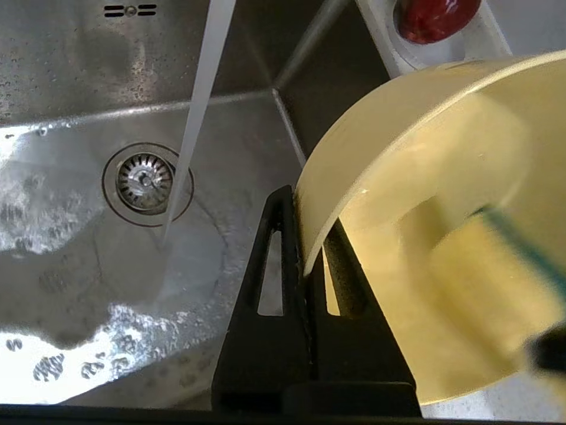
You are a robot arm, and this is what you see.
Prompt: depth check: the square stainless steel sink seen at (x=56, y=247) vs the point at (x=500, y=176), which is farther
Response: The square stainless steel sink seen at (x=56, y=247).

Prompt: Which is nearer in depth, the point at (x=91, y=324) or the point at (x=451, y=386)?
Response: The point at (x=451, y=386).

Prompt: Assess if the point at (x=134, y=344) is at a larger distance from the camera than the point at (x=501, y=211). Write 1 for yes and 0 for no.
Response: 1

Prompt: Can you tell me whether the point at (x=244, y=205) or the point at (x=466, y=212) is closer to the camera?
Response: The point at (x=466, y=212).

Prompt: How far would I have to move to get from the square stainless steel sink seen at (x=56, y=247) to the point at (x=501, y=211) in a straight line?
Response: Approximately 17.6 in.

